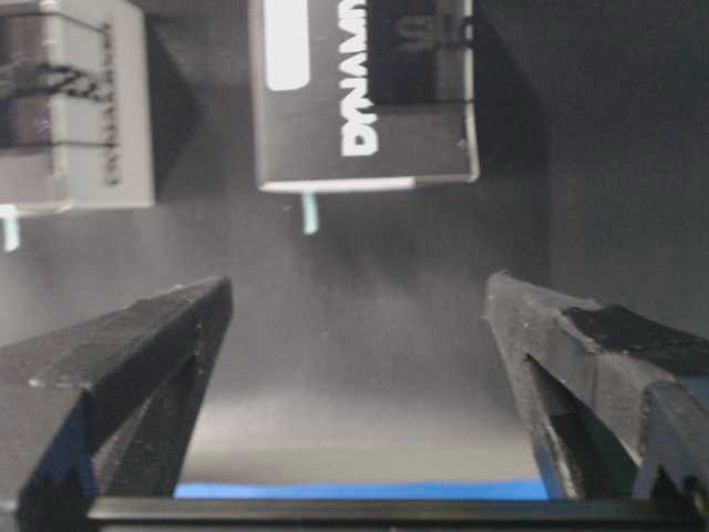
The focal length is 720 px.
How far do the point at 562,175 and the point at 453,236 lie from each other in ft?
0.120

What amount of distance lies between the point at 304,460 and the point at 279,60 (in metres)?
0.129

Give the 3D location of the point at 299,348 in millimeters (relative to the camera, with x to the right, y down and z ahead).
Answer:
(-16, 23, 228)

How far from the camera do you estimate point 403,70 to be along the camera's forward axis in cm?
15.9

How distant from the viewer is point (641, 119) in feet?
0.689

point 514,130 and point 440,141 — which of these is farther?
point 514,130

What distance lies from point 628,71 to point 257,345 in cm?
13.9

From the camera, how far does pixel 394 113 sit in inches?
6.31

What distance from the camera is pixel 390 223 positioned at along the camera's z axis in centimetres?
22.0

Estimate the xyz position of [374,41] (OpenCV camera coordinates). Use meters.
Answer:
(0.006, -0.052, 0.159)

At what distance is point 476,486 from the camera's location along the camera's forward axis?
0.228m

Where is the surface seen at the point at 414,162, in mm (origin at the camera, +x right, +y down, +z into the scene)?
(14, -25, 160)

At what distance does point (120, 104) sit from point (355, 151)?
3.11 inches

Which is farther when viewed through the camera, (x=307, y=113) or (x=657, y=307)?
(x=657, y=307)

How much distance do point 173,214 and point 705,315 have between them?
6.47 inches

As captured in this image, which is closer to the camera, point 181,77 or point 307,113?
point 307,113

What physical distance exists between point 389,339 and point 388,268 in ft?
0.073

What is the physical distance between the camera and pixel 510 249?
0.714 feet

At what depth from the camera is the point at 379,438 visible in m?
0.229

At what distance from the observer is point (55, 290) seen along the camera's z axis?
23.4 cm

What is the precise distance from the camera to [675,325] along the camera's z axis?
216 mm
